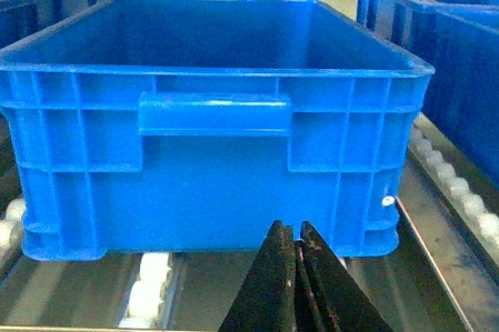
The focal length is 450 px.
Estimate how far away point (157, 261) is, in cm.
36.8
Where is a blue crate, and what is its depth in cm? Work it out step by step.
Pixel: (166, 134)
Edge pixels: (10, 129), (411, 123)
Size in pixels = √((411 − 10)² + (129 − 123)²) = 401 px
Actual size ≈ 29.1 cm
Depth = focal length × actual size / size in pixels = 450 × 29.1 / 401 = 32.7 cm
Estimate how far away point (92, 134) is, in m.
0.316
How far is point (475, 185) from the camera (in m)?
0.550
